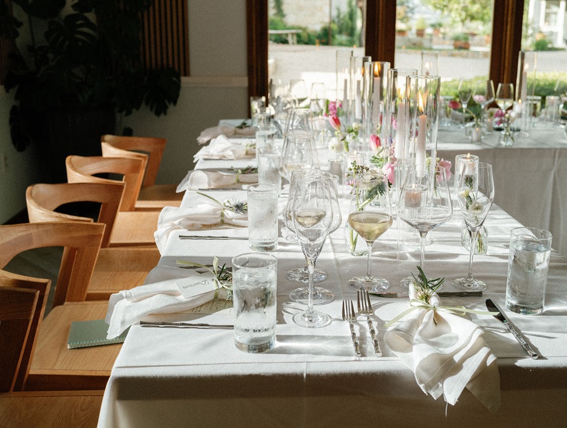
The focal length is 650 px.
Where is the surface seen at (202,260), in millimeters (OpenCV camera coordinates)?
(-201, 116, 1633)

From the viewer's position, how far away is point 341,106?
3.49 m

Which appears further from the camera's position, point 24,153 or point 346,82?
point 24,153

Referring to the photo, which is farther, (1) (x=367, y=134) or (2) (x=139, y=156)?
(2) (x=139, y=156)

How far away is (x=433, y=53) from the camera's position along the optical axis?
18.7ft

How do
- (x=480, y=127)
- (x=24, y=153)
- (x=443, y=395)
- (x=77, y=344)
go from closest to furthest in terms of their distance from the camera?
(x=443, y=395) < (x=77, y=344) < (x=480, y=127) < (x=24, y=153)

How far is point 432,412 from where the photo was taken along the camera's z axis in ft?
3.63

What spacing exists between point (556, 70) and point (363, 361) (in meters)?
5.50

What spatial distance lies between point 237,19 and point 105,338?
13.0 feet

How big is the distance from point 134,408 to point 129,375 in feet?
0.18

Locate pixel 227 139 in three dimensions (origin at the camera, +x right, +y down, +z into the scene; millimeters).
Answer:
(-292, -395, 3408)

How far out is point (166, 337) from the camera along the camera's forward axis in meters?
1.21

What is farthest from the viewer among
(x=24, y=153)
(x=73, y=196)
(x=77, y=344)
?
(x=24, y=153)

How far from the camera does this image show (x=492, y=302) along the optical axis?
4.39 ft

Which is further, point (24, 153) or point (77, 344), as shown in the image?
point (24, 153)

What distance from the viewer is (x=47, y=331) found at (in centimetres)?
194

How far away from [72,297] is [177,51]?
3.58m

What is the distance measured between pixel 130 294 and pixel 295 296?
34 cm

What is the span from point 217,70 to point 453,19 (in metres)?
2.16

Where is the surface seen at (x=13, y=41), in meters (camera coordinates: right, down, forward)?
(-1.96, -1.26, 4.77)

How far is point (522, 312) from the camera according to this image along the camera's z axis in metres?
1.30

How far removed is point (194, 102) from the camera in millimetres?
5450

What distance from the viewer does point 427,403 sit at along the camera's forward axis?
1099 mm
